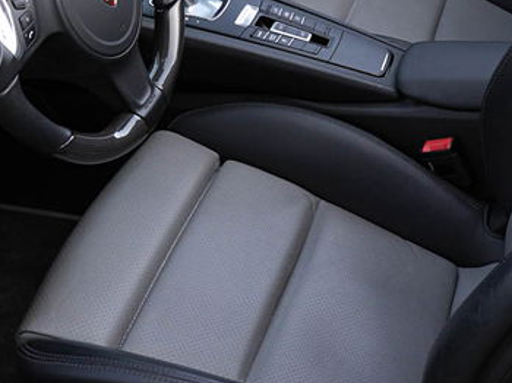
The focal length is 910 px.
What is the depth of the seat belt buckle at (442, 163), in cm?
127.8
